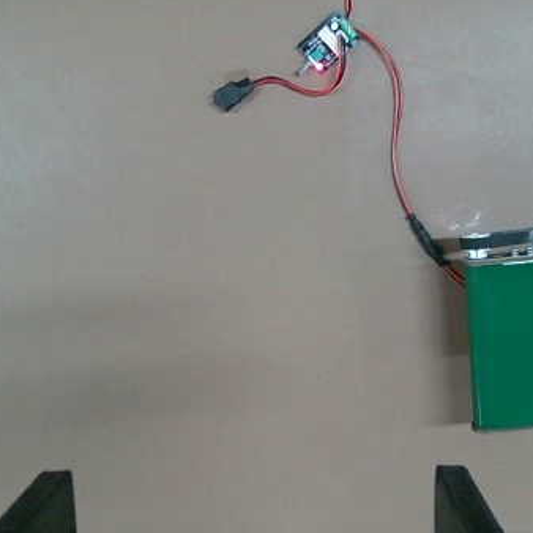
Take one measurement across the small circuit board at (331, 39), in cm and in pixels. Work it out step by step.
Real span ≈ 6.0 cm
Endpoints: (300, 68), (349, 24)
Span in the image = √((349 − 300)² + (68 − 24)²) = 66 px
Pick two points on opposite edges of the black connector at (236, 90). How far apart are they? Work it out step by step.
Real span ≈ 4.0 cm
Endpoints: (216, 104), (251, 81)
Span in the image = √((251 − 216)² + (104 − 81)²) = 42 px
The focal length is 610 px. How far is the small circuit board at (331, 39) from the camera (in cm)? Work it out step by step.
Distance from the camera = focal length × real span ÷ span in the image = 610 × 6.0 ÷ 66 = 55.5 cm
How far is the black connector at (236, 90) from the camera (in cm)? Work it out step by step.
Distance from the camera = focal length × real span ÷ span in the image = 610 × 4.0 ÷ 42 = 58.1 cm
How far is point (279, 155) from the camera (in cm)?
58.6
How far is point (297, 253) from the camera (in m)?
0.598
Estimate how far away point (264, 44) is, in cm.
57.4
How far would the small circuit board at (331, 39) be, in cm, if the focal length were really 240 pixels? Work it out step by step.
Distance from the camera = focal length × real span ÷ span in the image = 240 × 6.0 ÷ 66 = 21.8 cm
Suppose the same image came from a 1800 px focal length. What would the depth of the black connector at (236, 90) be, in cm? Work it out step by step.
Distance from the camera = focal length × real span ÷ span in the image = 1800 × 4.0 ÷ 42 = 171.4 cm
